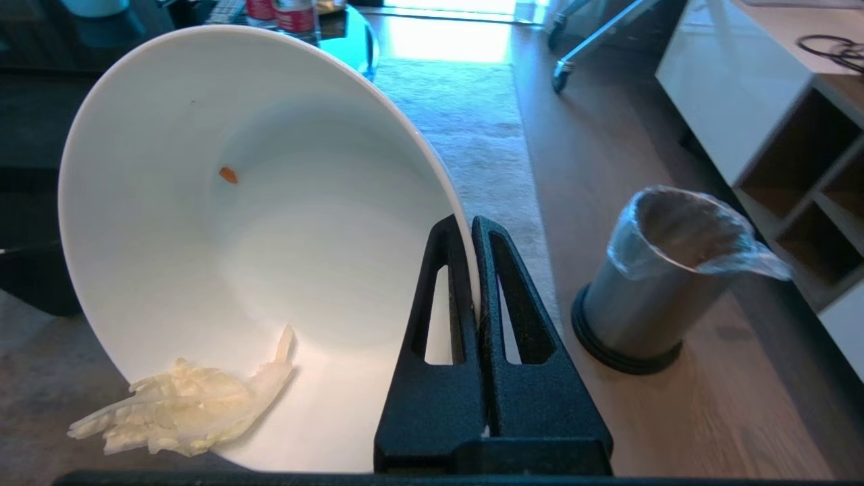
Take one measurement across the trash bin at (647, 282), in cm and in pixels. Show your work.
True size ~ 37.3 cm
Edge pixels: (575, 333), (743, 216)
Size in pixels = sqrt((743 - 575)**2 + (333 - 216)**2) = 205 px
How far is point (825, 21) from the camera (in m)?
1.054
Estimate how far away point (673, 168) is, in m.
1.337
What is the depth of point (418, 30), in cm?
190.1
